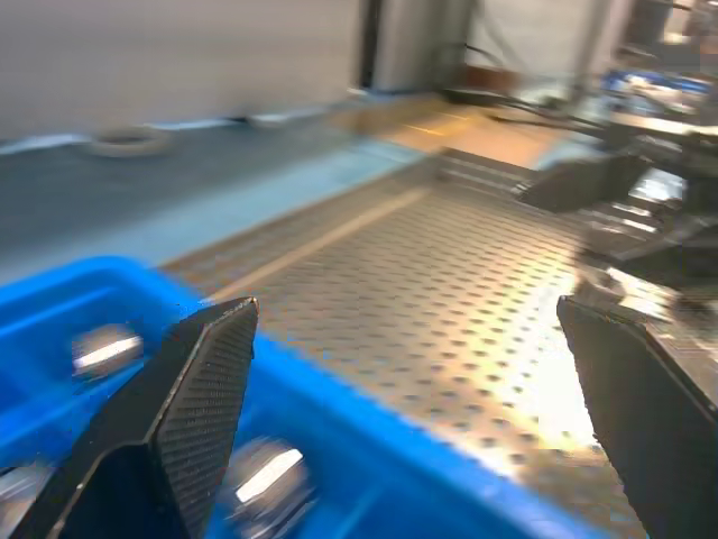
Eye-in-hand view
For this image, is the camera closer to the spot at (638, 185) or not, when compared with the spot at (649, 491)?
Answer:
no
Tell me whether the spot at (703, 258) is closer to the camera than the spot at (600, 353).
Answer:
no
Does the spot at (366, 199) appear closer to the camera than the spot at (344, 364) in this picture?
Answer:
no
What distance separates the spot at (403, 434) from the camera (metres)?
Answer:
0.151
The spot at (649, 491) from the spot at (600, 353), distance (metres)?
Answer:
0.025
